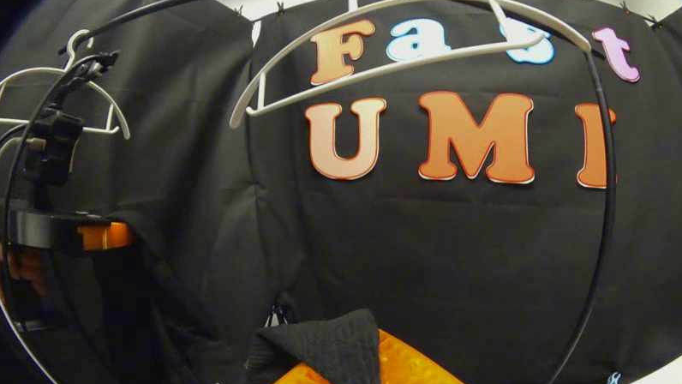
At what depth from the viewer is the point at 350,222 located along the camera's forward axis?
35.78 inches

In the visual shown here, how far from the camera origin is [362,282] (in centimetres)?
86.8

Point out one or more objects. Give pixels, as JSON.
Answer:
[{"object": "garment", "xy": [332, 350]}, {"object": "bare white hanger", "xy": [416, 63]}]

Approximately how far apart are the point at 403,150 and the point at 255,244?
70.6 cm

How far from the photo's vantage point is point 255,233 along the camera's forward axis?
3.498 feet

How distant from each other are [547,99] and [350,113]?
658 mm

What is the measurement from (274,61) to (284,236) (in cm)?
85.7

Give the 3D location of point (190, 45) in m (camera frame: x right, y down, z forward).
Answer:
(-0.642, -0.703, 0.863)

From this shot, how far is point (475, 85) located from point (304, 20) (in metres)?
0.860

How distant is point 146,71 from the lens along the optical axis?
74.1cm

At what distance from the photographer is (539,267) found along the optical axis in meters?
0.590

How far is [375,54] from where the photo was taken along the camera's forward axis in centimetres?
88.4

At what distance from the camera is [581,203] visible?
53.8cm

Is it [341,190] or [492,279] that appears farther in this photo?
[341,190]

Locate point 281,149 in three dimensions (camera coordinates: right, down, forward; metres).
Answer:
(-0.248, -0.200, 1.106)

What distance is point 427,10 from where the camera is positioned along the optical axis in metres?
0.779

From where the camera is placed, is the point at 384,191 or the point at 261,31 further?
the point at 261,31

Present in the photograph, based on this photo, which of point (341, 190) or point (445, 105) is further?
point (341, 190)
